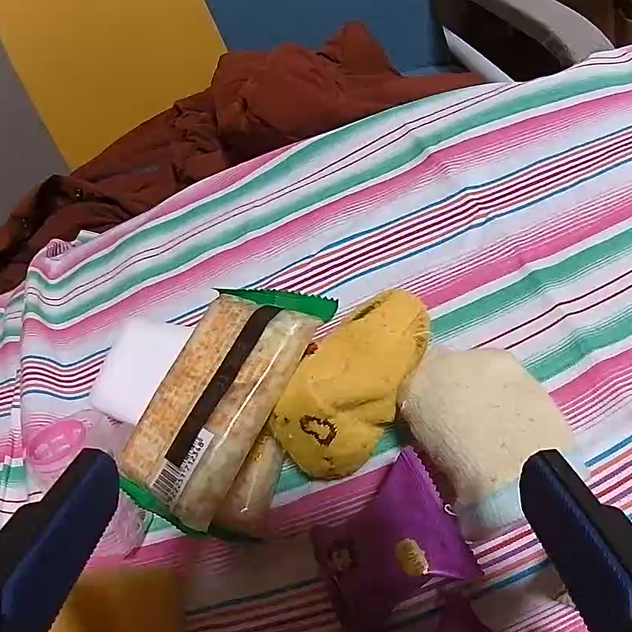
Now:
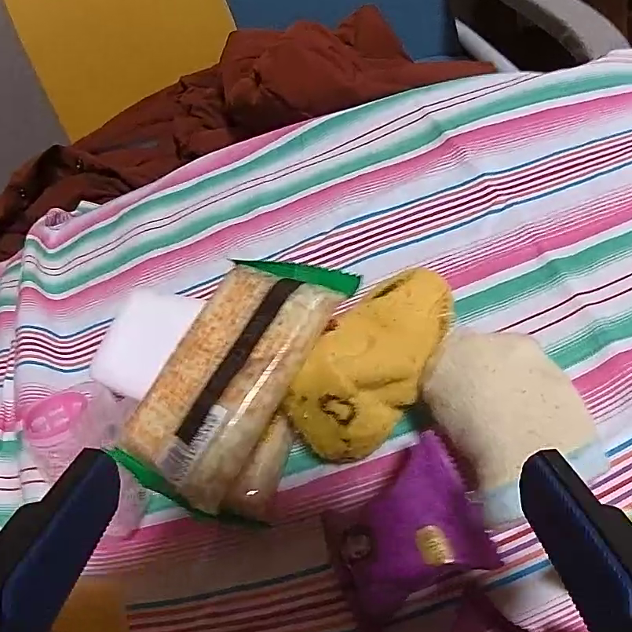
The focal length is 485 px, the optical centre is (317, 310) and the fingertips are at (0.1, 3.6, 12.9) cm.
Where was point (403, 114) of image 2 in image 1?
[386, 132]
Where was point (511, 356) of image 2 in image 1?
[486, 371]
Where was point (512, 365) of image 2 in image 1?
[486, 381]
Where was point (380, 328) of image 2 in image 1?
[355, 351]
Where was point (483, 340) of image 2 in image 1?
[458, 357]
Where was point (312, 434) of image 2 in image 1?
[297, 454]
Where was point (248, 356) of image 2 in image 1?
[231, 382]
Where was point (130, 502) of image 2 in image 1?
[131, 524]
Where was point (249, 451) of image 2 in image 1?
[237, 471]
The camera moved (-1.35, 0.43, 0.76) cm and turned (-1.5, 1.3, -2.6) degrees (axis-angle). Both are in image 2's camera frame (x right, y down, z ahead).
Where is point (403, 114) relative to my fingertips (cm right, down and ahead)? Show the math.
Same point in image 1: (386, 132)
Lens distortion: too large to triangulate
Depth ≈ 32.3 cm
Right of the camera ≈ 6.2 cm
Down from the camera ≈ -14.0 cm
Offset = (right, down, depth) - fingertips = (6.2, -14.0, 32.3) - (0.1, 3.6, 12.9) = (6.1, -17.6, 19.4) cm
Would the fingertips close on that exact spot? no
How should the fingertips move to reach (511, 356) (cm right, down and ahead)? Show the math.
Same point in image 1: (486, 371)
Lens distortion: too large to triangulate
Depth ≈ 17.0 cm
Right of the camera ≈ 7.2 cm
Down from the camera ≈ 1.7 cm
Offset = (right, down, depth) - fingertips = (7.2, 1.7, 17.0) - (0.1, 3.6, 12.9) = (7.1, -1.9, 4.1) cm
Would the fingertips close on that exact spot? no
